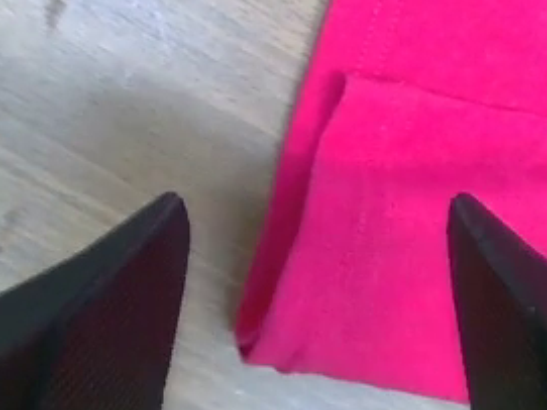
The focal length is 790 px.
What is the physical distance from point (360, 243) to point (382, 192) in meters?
0.016

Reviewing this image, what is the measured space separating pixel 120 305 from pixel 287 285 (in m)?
0.119

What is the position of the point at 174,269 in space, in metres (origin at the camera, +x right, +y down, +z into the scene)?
(-0.017, 0.011, 0.144)

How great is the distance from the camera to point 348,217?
9.03 inches

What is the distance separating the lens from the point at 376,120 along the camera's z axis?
0.226 m

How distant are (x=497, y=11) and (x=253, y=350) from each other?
122 millimetres

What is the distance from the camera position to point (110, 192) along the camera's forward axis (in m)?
0.218

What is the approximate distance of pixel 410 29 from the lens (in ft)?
0.739

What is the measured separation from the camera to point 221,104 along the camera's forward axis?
0.220 meters

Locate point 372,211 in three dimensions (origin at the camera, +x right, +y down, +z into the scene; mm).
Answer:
(29, 1, 231)

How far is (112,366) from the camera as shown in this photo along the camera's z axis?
0.356 ft

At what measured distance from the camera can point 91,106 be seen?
21.4 cm

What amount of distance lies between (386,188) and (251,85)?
0.049 m

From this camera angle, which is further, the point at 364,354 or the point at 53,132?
the point at 364,354

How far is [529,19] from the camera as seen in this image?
0.232 m

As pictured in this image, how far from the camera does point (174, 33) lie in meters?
0.215

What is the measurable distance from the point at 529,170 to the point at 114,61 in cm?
12.7

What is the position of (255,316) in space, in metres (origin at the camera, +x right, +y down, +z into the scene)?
(-0.005, 0.030, 0.228)

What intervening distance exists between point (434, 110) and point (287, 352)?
8.2cm
